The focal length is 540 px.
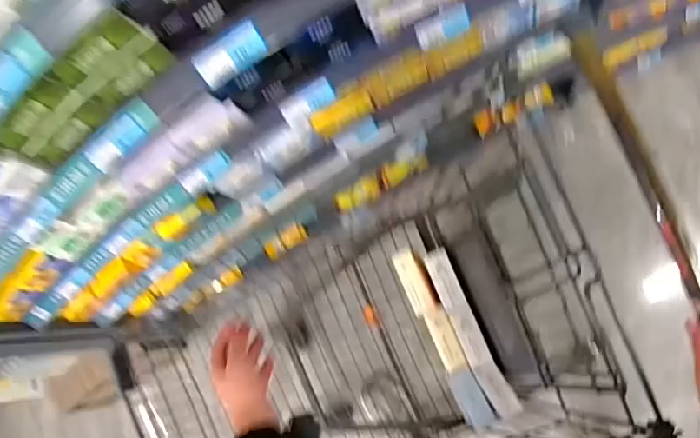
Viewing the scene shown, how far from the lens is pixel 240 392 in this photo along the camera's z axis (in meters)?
0.60

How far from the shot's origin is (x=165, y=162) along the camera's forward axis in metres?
0.74

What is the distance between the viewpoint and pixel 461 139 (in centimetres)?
128.8

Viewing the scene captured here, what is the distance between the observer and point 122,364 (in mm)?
809

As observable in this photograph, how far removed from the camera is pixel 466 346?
2.650 ft

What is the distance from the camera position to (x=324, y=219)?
4.510 ft

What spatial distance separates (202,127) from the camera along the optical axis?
2.319 ft
